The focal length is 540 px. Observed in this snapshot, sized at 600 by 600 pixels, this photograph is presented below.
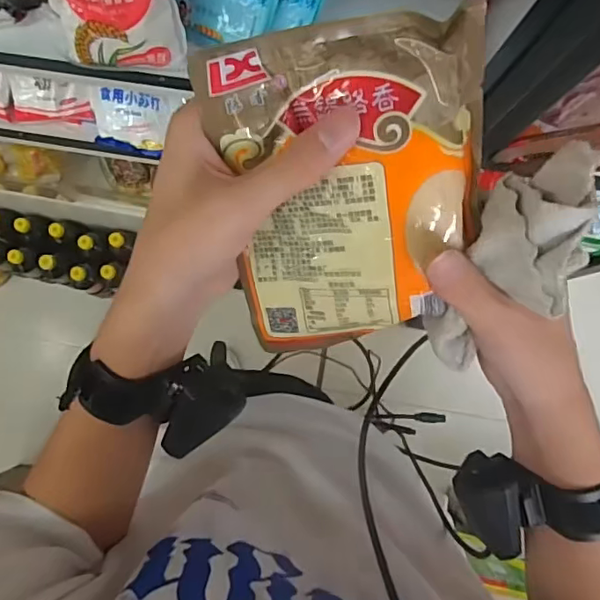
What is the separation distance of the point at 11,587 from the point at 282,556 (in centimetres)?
15.7

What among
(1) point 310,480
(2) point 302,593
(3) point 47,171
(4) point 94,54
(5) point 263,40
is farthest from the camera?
(3) point 47,171

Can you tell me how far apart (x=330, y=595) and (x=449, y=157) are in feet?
0.84

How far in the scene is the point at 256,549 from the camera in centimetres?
34.2

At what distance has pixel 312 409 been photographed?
0.58 metres

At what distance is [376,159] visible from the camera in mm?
248

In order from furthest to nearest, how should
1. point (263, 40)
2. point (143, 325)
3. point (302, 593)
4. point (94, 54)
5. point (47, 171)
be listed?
point (47, 171)
point (94, 54)
point (302, 593)
point (143, 325)
point (263, 40)

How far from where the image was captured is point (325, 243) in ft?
0.91

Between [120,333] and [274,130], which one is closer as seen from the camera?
[274,130]

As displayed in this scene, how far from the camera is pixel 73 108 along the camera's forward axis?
768 millimetres

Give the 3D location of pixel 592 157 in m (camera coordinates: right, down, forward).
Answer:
(0.119, -0.059, 0.231)

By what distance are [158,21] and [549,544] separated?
0.53m

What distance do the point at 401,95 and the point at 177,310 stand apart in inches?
5.73

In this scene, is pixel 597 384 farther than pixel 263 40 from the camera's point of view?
Yes

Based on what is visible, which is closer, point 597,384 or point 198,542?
point 198,542

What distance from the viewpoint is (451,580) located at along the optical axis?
0.44 meters

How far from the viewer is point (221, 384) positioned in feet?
1.00

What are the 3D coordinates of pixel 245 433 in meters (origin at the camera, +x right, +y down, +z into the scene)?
(-0.053, 0.122, 0.507)

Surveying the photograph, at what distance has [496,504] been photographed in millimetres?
351

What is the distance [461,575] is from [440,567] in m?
0.02

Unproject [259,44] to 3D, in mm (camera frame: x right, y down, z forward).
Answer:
(-18, -115, 236)

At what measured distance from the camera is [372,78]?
23.6 centimetres

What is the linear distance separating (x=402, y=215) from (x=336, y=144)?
0.153 ft
